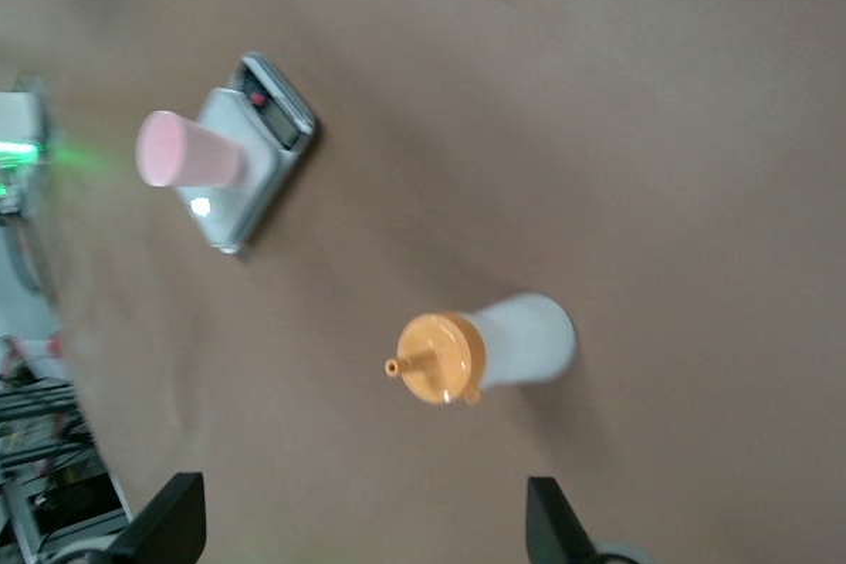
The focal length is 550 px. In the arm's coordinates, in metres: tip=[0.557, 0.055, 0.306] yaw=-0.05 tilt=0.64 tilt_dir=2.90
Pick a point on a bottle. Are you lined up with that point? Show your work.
Bottle: pixel (496, 353)
Where the gripper would land if it went straight down: (628, 363)
Error right in the picture: about -0.049 m
Error up in the picture: about 0.019 m
Picture right, in the arm's axes = (cos(yaw), sin(yaw)) = (cos(-0.05), sin(-0.05)) = (0.999, -0.050)
Picture up, in the arm's axes = (-sin(yaw), cos(yaw)) = (0.050, 0.999)
Move = error right * picture right + error up * picture up = -0.049 * (0.999, -0.050) + 0.019 * (0.050, 0.999) = (-0.048, 0.021) m
Goal = tip + move = (0.557, 0.055) + (-0.048, 0.021) = (0.509, 0.076) m
Distance to move = sqrt((-0.048)^2 + 0.021^2) = 0.052 m
Lined up (within 0.02 m)? 0.052 >= 0.02, so no
